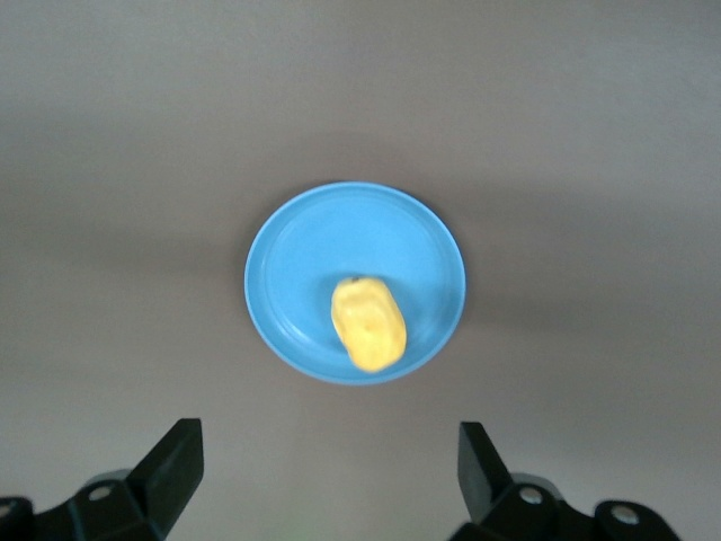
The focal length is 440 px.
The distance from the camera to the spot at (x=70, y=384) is 18.1 inches.
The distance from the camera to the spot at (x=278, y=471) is 19.5 inches.
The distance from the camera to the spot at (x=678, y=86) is 13.6 inches.
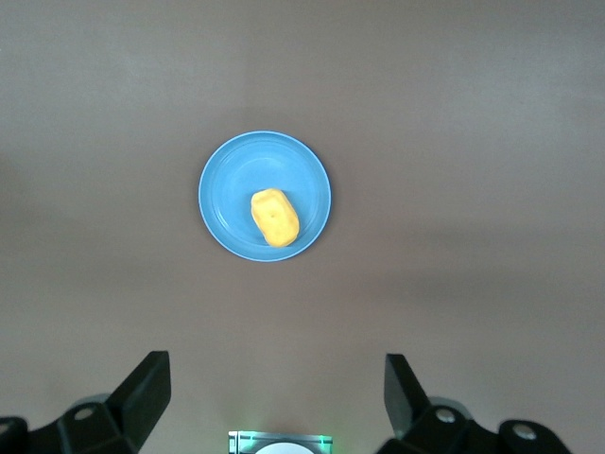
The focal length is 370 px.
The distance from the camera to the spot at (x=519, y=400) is 25.5 inches.
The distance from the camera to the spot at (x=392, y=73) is 20.8 inches.
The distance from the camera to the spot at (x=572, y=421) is 25.7 inches.
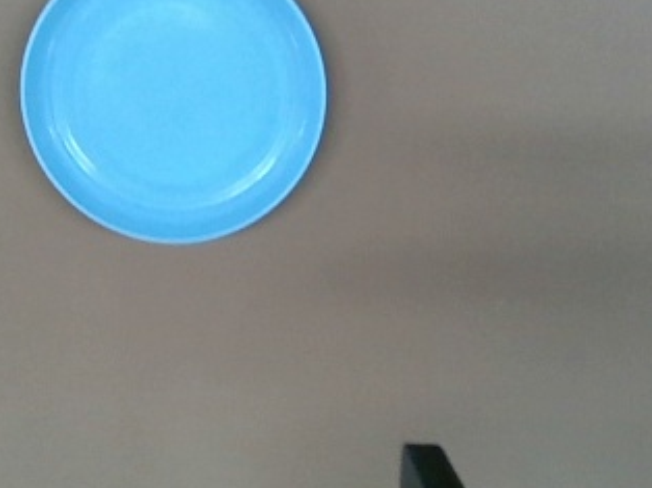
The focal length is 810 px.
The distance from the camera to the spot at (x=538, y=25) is 21.2 inches.
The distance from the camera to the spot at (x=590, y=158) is 22.6 inches.
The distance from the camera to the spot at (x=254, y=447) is 24.6 inches.
